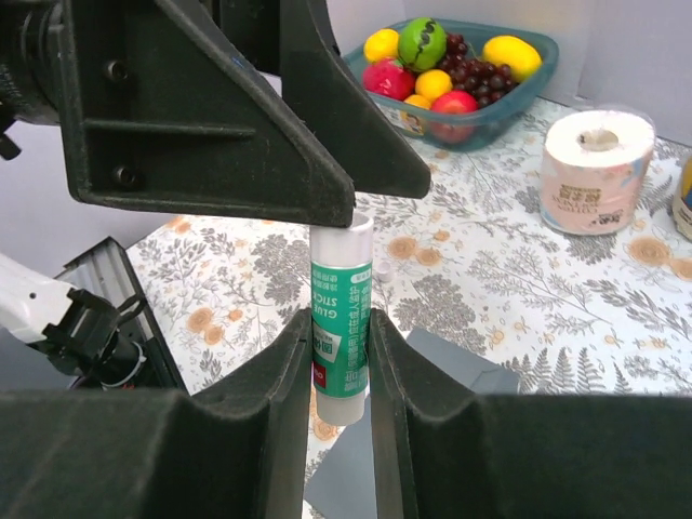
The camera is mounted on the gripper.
1. distance camera the surface at (344, 52)
Measure in centimeters. Number only.
84.8
2. distance camera the surface at (466, 32)
Measure in centimeters. Number only.
75.4
3. distance camera the surface at (489, 280)
Measure in centimeters. Number only.
51.4
4. distance camera the surface at (573, 242)
Measure in centimeters. Number only.
51.5
5. distance camera the surface at (189, 16)
Measure in centimeters. Number only.
11.0
6. distance camera the surface at (462, 381)
Measure in centimeters. Number only.
44.7
7. Checking: how far is the surface at (614, 361) from my camera right now? Measure in centimeters. Number only.
41.8
8. Tell me the distance between the surface at (466, 32) and the surface at (462, 381). Measure in centimeters. Number only.
62.6
